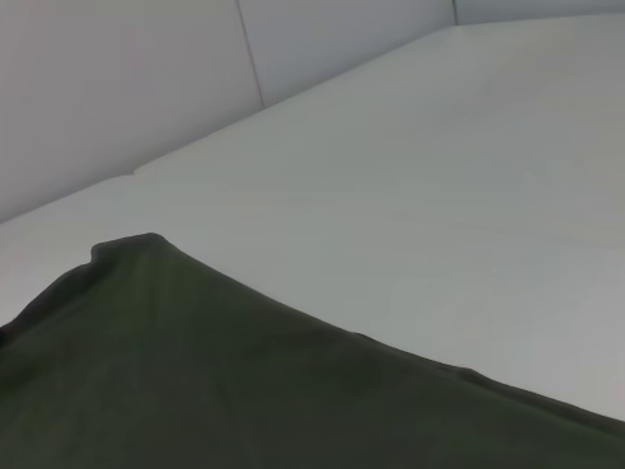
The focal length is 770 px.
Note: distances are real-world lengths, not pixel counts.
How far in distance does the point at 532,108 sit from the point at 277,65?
39.2 centimetres

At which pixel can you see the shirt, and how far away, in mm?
(262, 428), 358 mm

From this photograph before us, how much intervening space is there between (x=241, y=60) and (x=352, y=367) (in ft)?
2.162

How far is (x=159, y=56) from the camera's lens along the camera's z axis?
896 millimetres

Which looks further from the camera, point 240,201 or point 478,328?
point 240,201

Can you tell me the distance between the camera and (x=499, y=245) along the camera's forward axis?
1.580ft

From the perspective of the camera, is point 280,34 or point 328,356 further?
point 280,34

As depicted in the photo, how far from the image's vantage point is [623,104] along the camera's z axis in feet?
2.215

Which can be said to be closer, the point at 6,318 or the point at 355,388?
the point at 355,388

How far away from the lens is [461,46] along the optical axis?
105.5cm

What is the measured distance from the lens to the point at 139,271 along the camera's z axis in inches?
22.05

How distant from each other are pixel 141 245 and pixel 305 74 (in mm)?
515

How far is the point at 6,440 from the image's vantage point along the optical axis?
0.403m

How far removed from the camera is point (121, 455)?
1.202 feet

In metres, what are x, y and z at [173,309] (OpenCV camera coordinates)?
(-0.090, 0.049, 0.498)

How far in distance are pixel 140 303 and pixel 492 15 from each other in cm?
81.0

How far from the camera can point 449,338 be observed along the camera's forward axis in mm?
396

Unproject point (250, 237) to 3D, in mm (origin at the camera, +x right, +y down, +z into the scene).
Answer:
(-48, 2, 594)
